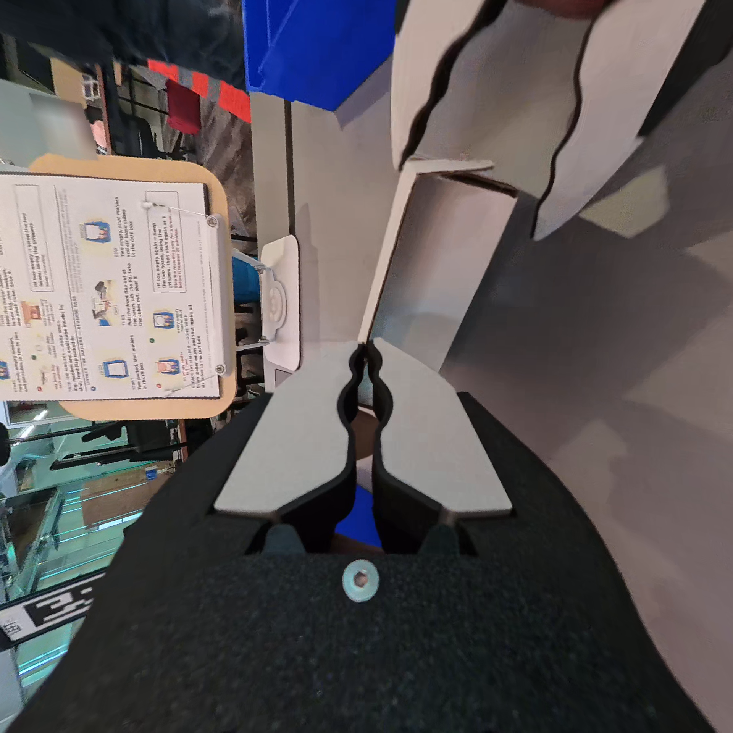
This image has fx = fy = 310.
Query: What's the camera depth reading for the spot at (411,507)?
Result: Approximately 0.067 meters.
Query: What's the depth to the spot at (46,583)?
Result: Approximately 4.347 meters.
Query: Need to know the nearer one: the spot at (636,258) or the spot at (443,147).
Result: The spot at (636,258).
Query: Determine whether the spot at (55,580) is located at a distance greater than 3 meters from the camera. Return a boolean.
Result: True
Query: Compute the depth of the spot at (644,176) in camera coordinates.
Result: Approximately 0.167 meters.
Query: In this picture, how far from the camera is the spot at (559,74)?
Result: Approximately 0.194 meters.
